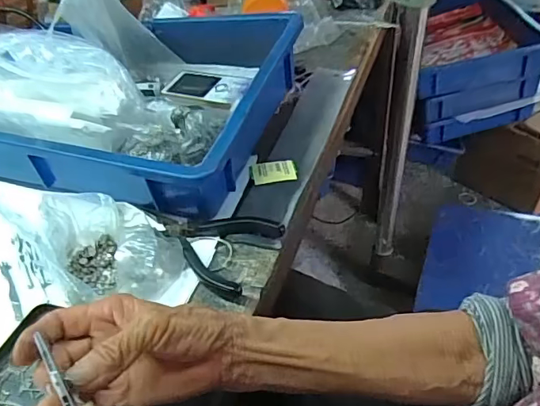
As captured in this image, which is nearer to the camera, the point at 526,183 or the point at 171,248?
the point at 171,248

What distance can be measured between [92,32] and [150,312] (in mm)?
461

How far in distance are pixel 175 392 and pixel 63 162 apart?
0.29 metres

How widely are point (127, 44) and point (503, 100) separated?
95.9 centimetres

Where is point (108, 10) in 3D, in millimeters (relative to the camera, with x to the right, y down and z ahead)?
(-201, -237, 609)

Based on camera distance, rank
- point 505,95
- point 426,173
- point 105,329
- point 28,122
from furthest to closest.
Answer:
point 426,173 > point 505,95 > point 28,122 > point 105,329

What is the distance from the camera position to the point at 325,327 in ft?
1.07

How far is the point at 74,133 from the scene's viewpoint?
1.679 ft

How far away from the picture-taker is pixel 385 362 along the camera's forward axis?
0.32 meters

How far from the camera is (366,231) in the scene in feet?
4.70

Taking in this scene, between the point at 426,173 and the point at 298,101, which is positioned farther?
the point at 426,173

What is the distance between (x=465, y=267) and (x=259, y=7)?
2.422 feet

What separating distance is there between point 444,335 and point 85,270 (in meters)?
0.30

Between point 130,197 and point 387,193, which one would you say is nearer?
point 130,197

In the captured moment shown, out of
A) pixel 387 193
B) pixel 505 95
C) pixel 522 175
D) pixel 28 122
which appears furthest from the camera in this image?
pixel 522 175

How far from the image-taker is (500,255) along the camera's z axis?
116.2 cm

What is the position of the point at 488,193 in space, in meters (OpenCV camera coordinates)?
(0.649, -0.024, 1.552)

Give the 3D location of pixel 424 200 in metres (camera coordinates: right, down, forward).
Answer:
(0.471, -0.004, 1.572)

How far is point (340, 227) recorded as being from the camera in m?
1.41

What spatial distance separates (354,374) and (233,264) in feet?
0.51

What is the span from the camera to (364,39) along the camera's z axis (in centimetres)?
77.7

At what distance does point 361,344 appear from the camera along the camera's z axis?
32.2 cm

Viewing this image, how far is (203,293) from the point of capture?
1.325 ft
